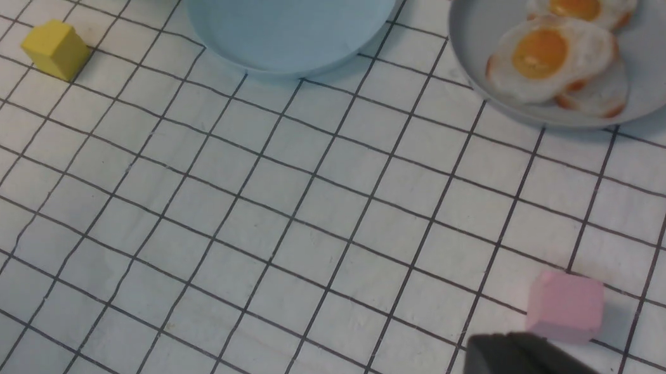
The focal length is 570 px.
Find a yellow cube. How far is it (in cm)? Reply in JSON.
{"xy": [52, 45], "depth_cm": 49.7}
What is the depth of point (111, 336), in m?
0.426
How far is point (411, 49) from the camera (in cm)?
48.9
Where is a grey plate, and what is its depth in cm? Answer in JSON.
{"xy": [647, 29], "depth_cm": 46.3}
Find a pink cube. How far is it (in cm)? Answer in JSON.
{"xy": [566, 298], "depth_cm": 35.6}
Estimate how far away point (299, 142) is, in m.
0.469
